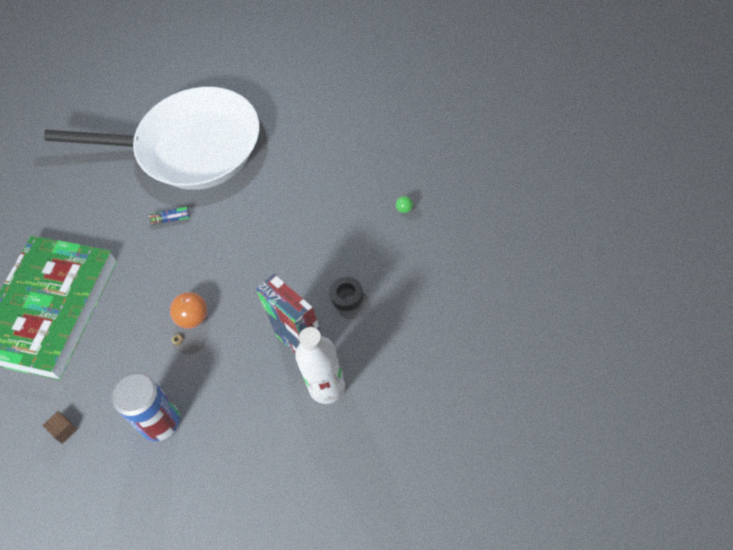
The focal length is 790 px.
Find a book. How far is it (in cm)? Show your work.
Location: (50, 304)
Endpoints: (13, 369), (74, 244)
Size in pixels = √((74 - 13)² + (369 - 244)²) = 139 px
Real size ≈ 23.8 cm
Distance from the camera = focal length · real size / size in pixels = 790 · 23.8 / 139 = 135.3 cm
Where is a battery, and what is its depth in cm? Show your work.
Location: (169, 215)
Endpoints: (150, 219), (189, 212)
Size in pixels = √((189 - 150)² + (219 - 212)²) = 40 px
Real size ≈ 7.2 cm
Distance from the camera = focal length · real size / size in pixels = 790 · 7.2 / 40 = 142.2 cm
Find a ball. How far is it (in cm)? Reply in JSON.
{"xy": [404, 204], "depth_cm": 138.1}
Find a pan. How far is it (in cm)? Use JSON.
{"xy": [186, 137], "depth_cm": 153.9}
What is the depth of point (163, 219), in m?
1.428
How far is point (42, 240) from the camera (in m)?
1.407
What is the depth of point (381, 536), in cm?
112.4
